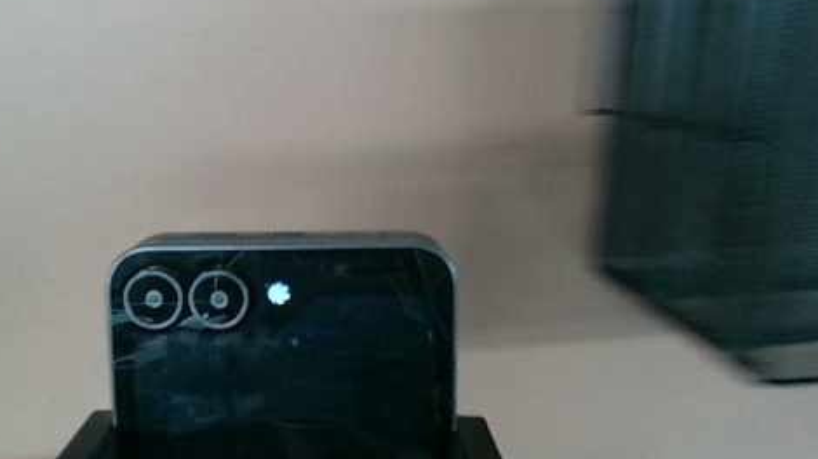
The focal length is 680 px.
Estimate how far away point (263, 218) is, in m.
0.397
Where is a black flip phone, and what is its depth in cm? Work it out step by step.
Location: (286, 359)
Opposite edges: (115, 424), (453, 419)
Size in pixels = sqrt((453 - 115)^2 + (424 - 419)^2) = 338 px
True size: about 7.1 cm
Depth = focal length * true size / size in pixels = 680 * 7.1 / 338 = 14.3 cm
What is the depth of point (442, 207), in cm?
41.1
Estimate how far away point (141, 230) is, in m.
0.388
